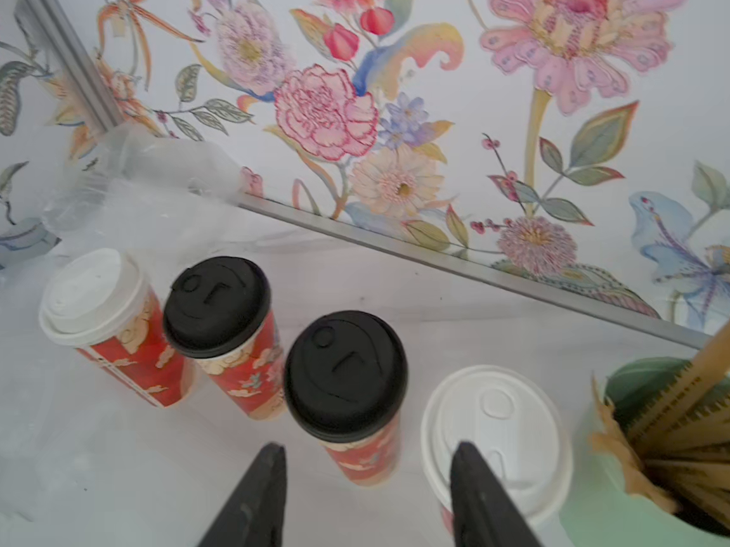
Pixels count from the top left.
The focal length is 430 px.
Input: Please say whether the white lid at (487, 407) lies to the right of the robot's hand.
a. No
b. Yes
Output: b
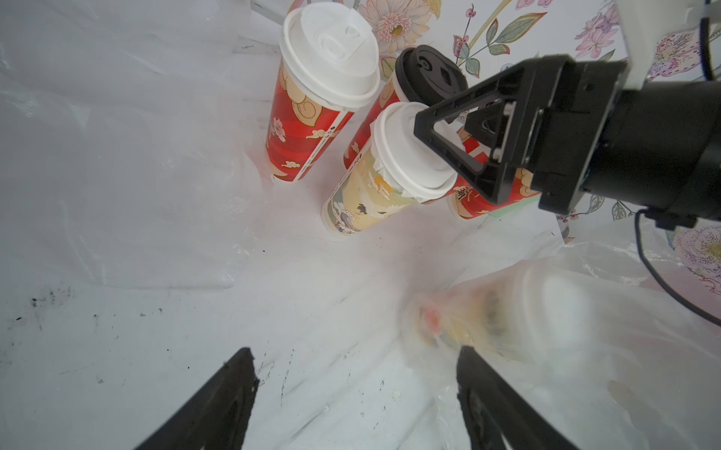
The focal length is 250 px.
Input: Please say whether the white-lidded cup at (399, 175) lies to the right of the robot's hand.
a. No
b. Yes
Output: b
